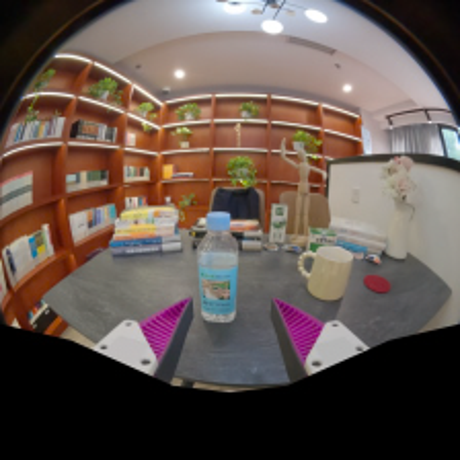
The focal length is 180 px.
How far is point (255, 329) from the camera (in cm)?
23.9
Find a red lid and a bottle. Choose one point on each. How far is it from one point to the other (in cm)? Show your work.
Red lid: pixel (376, 284), depth ≈ 30.9 cm
Bottle: pixel (218, 253), depth ≈ 22.2 cm
Difference in the image plane ≈ 38.6 cm
Depth difference = 30.9 - 22.2 = 8.7 cm
Straight-line distance = √(difference in the image plane² + depth difference²) = √(38.6² + 8.7²) = 39.6 cm
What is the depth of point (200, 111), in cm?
219.6
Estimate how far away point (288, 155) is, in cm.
236.7
